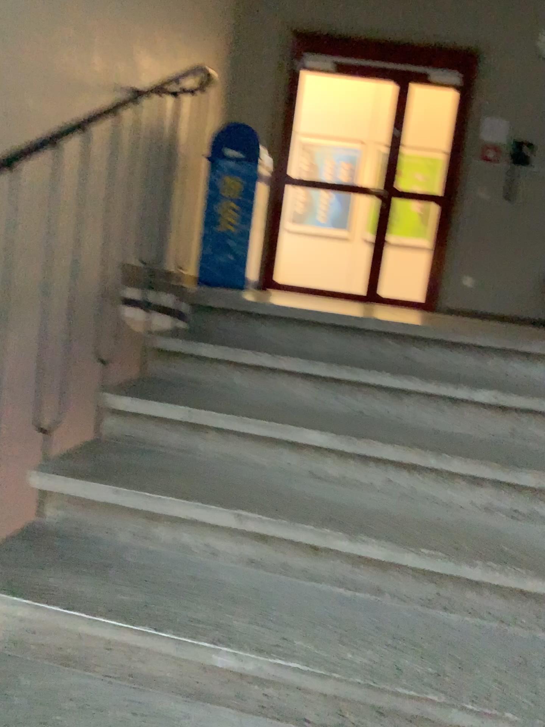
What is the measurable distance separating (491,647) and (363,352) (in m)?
1.12

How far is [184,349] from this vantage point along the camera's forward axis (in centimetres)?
217

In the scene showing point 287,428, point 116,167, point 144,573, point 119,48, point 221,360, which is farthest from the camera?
point 116,167

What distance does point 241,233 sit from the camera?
4.18m

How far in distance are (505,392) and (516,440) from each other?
0.82ft

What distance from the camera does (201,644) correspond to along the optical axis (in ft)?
4.08

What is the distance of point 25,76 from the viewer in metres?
2.05

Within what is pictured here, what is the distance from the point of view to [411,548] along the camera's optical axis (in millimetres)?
1471

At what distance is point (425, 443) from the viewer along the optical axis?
1.84 metres

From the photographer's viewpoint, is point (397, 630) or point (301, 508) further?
point (301, 508)

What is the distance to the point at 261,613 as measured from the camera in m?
1.36

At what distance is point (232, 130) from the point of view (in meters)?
4.11

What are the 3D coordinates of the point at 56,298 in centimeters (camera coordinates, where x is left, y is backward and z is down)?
(87, -244, -23)

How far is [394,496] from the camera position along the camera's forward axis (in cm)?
172

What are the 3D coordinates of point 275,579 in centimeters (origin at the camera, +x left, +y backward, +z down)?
(-1, -150, 55)

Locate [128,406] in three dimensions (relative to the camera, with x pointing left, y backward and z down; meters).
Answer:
(0.46, -1.93, 0.16)

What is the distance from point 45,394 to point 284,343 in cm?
93

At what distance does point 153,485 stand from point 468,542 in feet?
2.74

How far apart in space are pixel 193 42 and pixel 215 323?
2.04m

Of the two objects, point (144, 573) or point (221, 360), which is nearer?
point (144, 573)

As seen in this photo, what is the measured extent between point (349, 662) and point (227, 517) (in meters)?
0.44

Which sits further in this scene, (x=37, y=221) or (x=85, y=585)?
(x=37, y=221)

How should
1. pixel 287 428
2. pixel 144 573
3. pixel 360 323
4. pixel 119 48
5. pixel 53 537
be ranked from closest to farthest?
1. pixel 144 573
2. pixel 53 537
3. pixel 287 428
4. pixel 360 323
5. pixel 119 48
